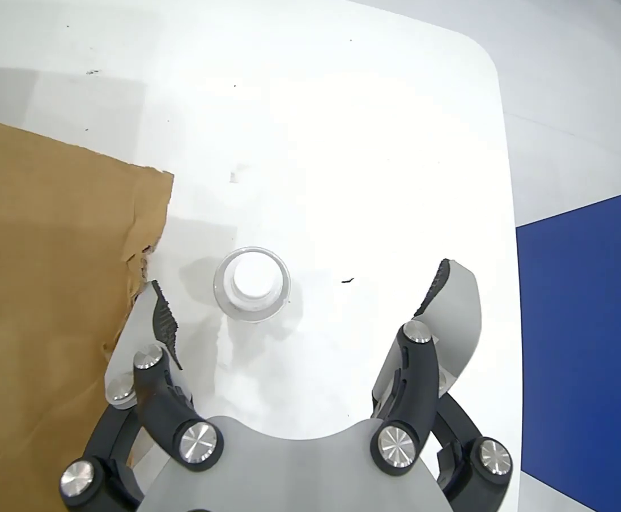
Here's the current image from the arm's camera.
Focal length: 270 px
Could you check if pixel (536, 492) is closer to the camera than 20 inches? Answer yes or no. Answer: no
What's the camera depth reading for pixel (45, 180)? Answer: The z-distance from the camera to pixel (45, 180) is 7.7 inches.
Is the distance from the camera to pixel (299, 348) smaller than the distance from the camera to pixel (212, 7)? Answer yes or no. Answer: yes
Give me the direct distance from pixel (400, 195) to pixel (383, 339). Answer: Pixel (400, 195) and pixel (383, 339) sit about 5.5 inches from each other.
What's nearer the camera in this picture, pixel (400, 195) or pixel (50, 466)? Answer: Of pixel (400, 195) and pixel (50, 466), nearest the camera position is pixel (50, 466).
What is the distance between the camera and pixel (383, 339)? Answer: Measured from the camera, pixel (383, 339) is 9.7 inches away.
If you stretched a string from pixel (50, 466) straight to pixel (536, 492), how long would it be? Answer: The distance of pixel (50, 466) from pixel (536, 492) is about 57.1 inches.
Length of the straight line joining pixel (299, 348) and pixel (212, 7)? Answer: A straight line from pixel (299, 348) to pixel (212, 7) would be 13.4 inches long.
